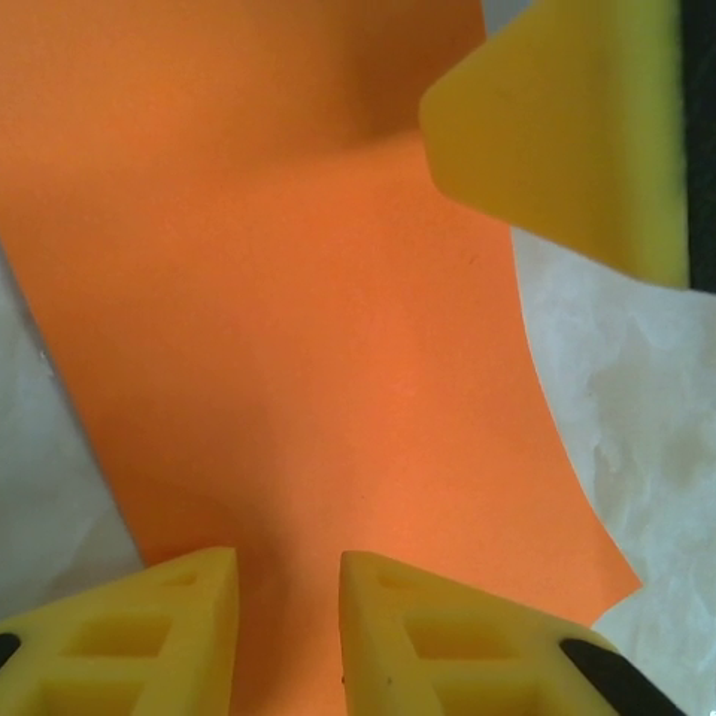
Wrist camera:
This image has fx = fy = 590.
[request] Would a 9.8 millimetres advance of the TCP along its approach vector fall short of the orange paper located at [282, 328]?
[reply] yes
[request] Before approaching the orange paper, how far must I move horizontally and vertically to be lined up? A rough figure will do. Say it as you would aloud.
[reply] one millimetre to the left, then thirty-three millimetres up
